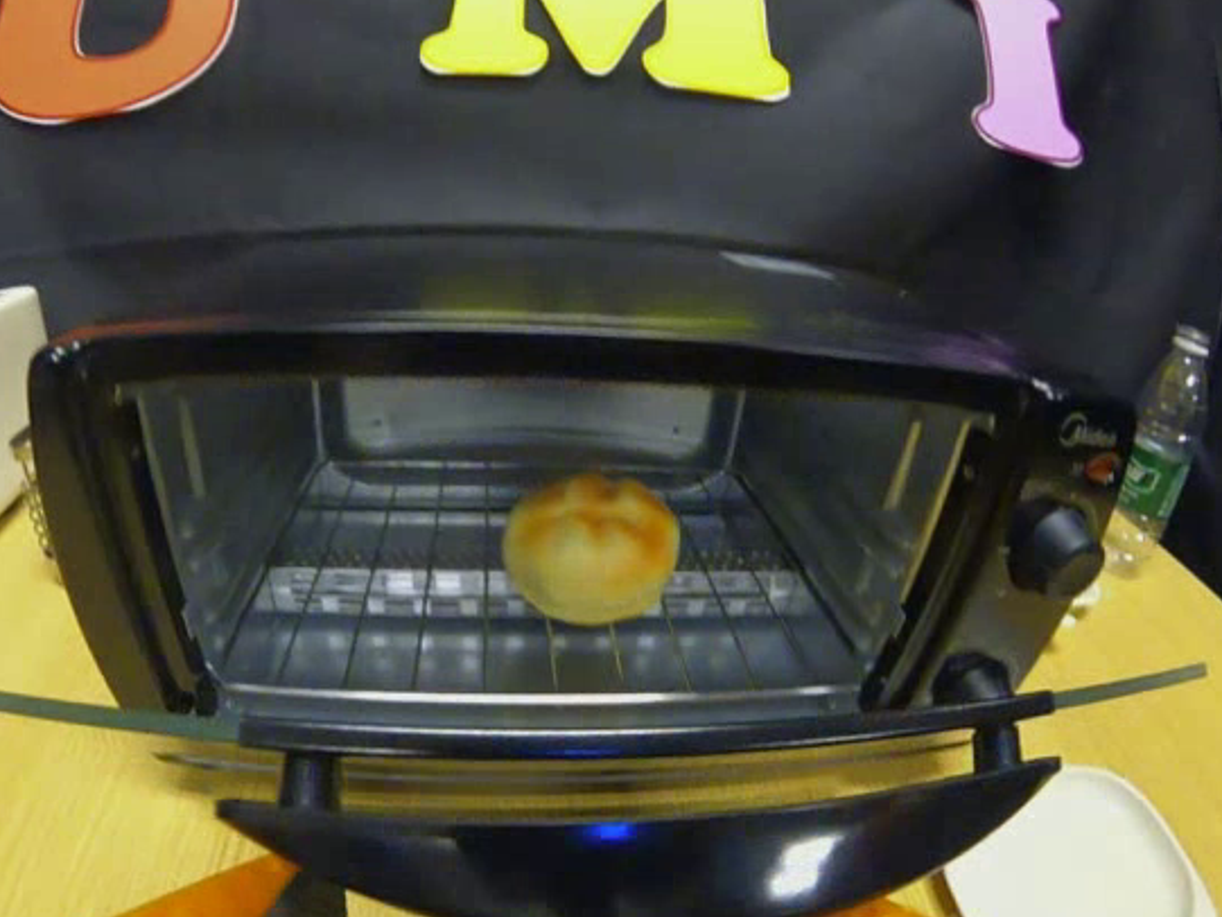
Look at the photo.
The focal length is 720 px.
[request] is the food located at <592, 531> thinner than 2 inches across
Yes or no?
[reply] no
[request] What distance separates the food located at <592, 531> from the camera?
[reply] 25.7 centimeters
